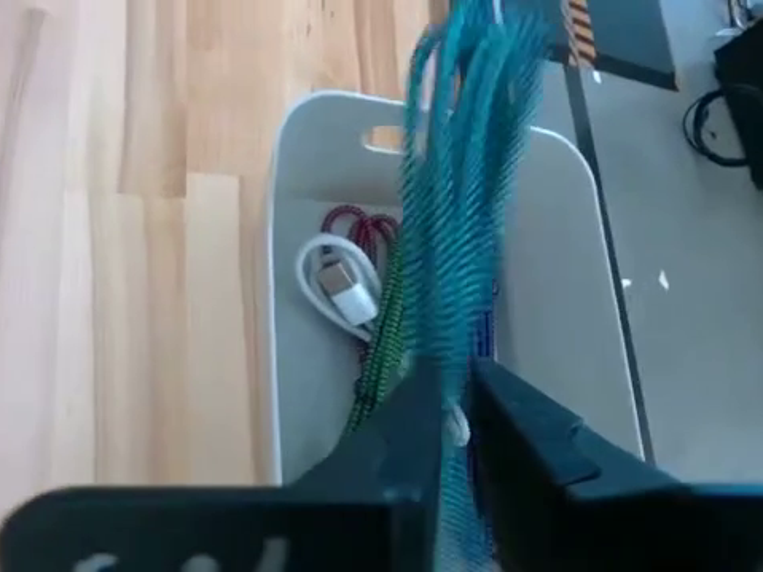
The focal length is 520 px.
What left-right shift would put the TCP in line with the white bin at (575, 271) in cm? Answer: right by 6.2
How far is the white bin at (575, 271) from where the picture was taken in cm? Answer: 22.9
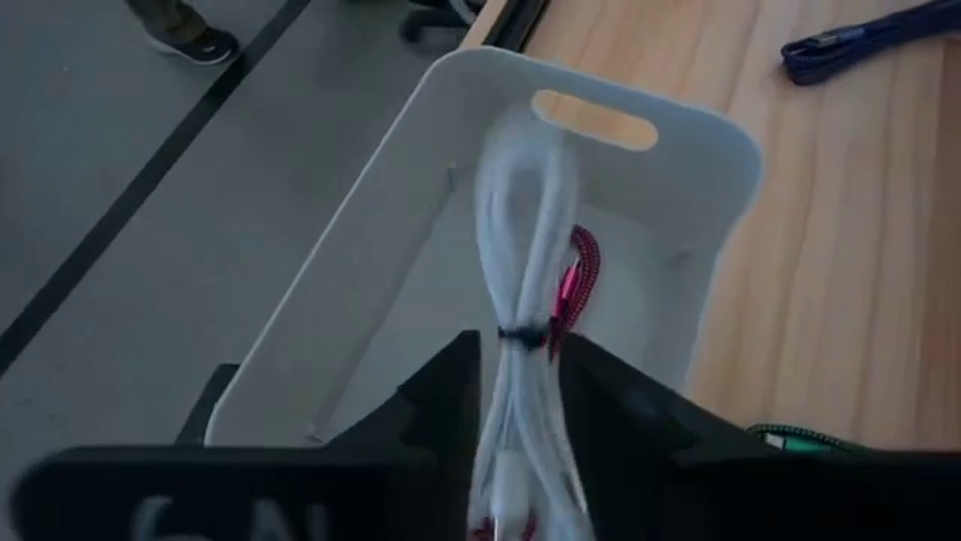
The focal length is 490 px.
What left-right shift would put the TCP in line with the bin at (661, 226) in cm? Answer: right by 8.2
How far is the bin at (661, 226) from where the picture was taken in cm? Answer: 25.4
